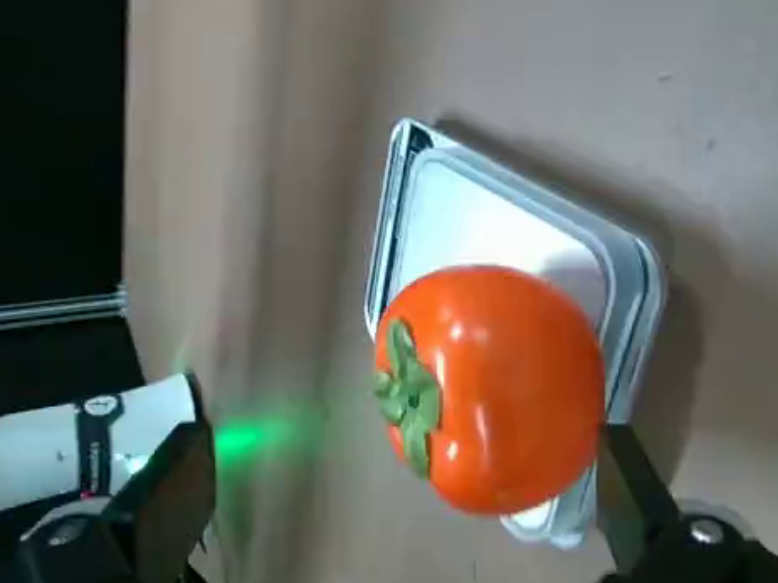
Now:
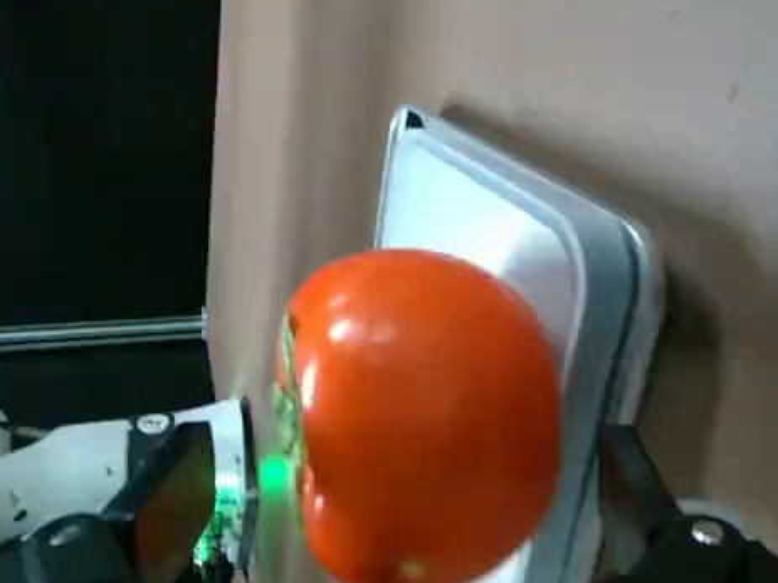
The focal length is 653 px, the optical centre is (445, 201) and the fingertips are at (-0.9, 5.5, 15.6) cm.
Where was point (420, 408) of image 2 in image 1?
[519, 386]
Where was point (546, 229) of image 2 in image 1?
[580, 244]
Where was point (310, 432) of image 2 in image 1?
[444, 406]
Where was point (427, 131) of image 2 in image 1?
[445, 151]
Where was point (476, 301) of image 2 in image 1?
[546, 305]
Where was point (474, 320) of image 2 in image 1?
[551, 320]
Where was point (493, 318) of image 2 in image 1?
[562, 317]
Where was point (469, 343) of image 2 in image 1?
[549, 337]
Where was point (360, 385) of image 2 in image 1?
[478, 372]
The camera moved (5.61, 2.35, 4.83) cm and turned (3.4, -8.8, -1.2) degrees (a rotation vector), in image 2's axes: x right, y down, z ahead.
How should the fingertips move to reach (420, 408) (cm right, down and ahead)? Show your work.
Same point in image 1: (519, 386)
Lens distortion: small
With the camera's turn undone = (519, 386) rotated by (-3.4, 8.8, 1.2) degrees = (621, 438)
Disparity in x = 621 - 420 = 201 px
Pixels from centre = 621 - 445 = 176 px
Depth = (focal length * move right - pixels from centre * move ahead) / disparity = (653 * 5.61 - 176 * 4.83) / 201 = (3663.33 - 850.08) / 201 = 2813.25 / 201 = 14.0 cm
Right of the camera = (x - centre x) * depth / focal length = (420 - 445) * 14.0 / 653 = -0.5 cm
Down from the camera = (y - centre y) * depth / focal length = (408 - 201) * 14.0 / 653 = 4.4 cm
Offset = (right, down, depth) - fingertips = (-0.5, 4.4, 14.0) - (-0.9, 5.5, 15.6) = (0.4, -1.1, -1.6) cm
Would closing now pinch that exact spot? maybe
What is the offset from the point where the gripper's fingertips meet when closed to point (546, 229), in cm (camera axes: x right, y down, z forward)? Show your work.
Same point in image 1: (580, 244)
Lens distortion: small
With the camera's turn undone = (580, 244) rotated by (-3.4, 8.8, 1.2) degrees = (689, 290)
Disparity in x = 689 - 546 = 143 px
Pixels from centre = 689 - 445 = 244 px
Depth = (focal length * move right - pixels from centre * move ahead) / disparity = (653 * 5.61 - 244 * 4.83) / 143 = (3663.33 - 1178.52) / 143 = 2484.81 / 143 = 17.4 cm
Right of the camera = (x - centre x) * depth / focal length = (546 - 445) * 17.4 / 653 = 2.7 cm
Down from the camera = (y - centre y) * depth / focal length = (229 - 201) * 17.4 / 653 = 0.7 cm
Offset = (right, down, depth) - fingertips = (2.7, 0.7, 17.4) - (-0.9, 5.5, 15.6) = (3.6, -4.8, 1.8) cm
Would closing now pinch that exact spot? no
